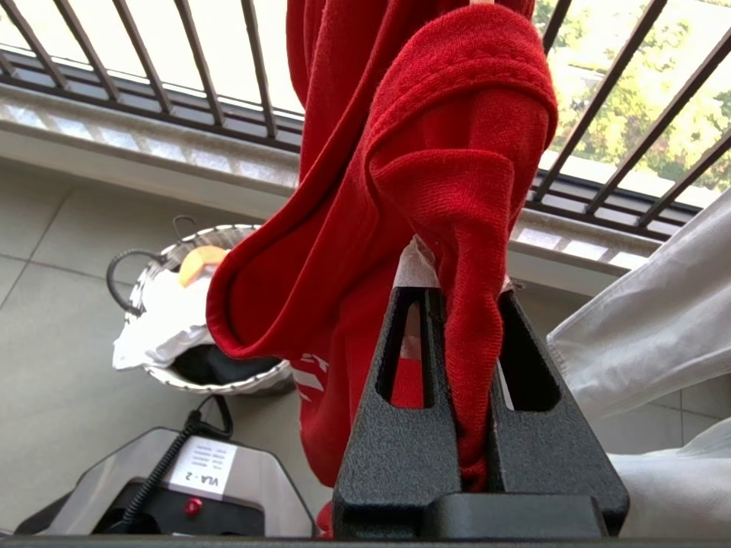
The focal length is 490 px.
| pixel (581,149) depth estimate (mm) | 954 |
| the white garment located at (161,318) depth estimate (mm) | 998 |
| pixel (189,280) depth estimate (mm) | 1023 |
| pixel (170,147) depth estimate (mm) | 1176 |
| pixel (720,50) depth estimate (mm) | 688 |
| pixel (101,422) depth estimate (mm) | 1249 |
